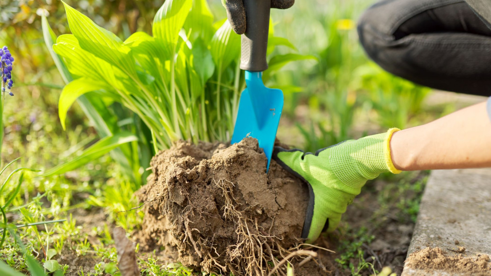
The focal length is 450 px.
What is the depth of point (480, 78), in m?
0.82
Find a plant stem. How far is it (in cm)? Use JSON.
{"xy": [173, 98], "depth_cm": 73.2}
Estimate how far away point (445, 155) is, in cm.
55.7
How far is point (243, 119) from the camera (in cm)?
75.3
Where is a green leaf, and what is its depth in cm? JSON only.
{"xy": [92, 153], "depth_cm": 73.9}
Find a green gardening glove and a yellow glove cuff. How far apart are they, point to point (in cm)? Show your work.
Green gardening glove: at (336, 177), depth ≈ 66.1 cm
Yellow glove cuff: at (388, 151), depth ≈ 60.5 cm
Offset across the image ≈ 6.9 cm
Depth offset = 66.1 - 60.5 = 5.6 cm
Straight-line distance = sqrt(offset across the image^2 + depth offset^2) = sqrt(6.9^2 + 5.6^2) = 8.9 cm
